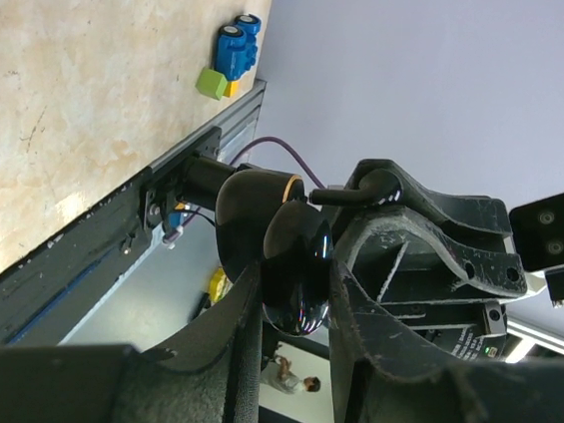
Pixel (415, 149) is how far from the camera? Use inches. The camera is 30.2 in from pixel (415, 149).
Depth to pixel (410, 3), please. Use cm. Its depth is about 65.3 cm.
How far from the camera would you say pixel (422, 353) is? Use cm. 7.3 cm.
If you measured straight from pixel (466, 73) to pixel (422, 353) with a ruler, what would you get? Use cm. 70.7 cm or so.
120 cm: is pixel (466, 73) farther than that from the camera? no
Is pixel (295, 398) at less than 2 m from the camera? no
